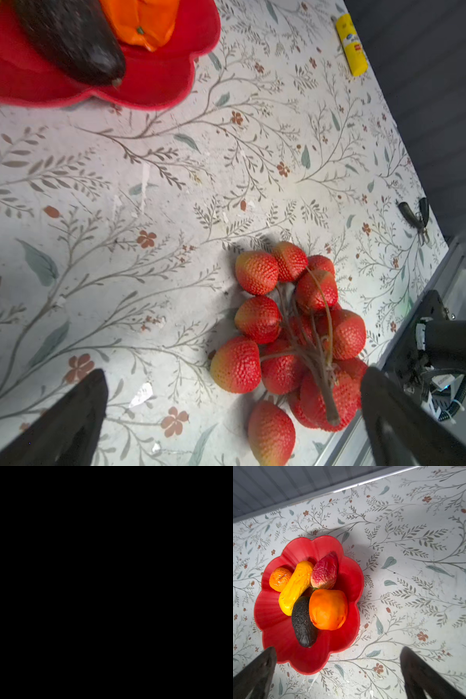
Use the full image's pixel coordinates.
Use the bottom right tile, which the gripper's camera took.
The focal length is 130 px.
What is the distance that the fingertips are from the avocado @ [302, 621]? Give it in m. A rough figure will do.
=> It measures 0.17 metres.
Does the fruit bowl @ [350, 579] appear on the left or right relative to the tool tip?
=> For the fruit bowl @ [350, 579], it's right.
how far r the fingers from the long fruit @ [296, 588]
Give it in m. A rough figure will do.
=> 0.21 metres.
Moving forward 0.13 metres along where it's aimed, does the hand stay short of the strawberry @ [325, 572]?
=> yes
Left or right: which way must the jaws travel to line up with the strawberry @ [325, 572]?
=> Looks like left.
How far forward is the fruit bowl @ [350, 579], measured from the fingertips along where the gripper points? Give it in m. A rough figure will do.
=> That'd be 0.17 metres.
